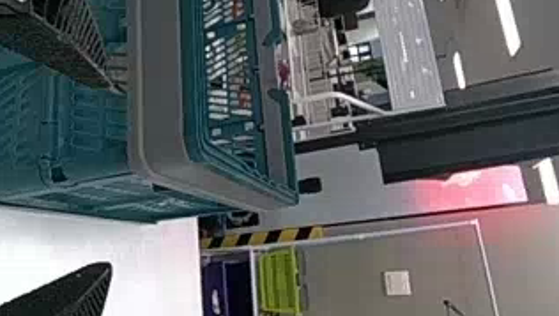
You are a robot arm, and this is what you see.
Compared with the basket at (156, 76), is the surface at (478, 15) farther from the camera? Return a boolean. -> True
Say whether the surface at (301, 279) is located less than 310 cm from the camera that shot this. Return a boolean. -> True
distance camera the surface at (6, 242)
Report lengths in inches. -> 14.3 in.
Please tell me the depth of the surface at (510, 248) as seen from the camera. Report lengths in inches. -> 77.3 in.
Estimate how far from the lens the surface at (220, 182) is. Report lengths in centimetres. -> 34.4 cm.
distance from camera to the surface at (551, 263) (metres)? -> 1.898 m.
